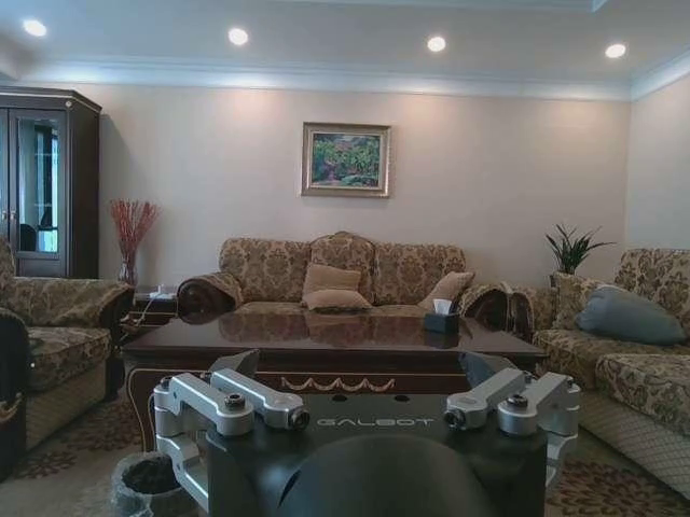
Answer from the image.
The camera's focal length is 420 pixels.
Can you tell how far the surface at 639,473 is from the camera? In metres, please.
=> 1.75 meters.
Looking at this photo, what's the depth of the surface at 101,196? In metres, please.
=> 3.79 meters.
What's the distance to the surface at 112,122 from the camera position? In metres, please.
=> 3.77 meters.
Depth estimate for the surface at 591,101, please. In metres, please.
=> 3.88 meters.
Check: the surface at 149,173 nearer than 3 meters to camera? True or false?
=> False.
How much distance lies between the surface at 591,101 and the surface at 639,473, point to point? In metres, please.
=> 3.37 meters.
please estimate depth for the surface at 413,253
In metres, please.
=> 3.57 meters.
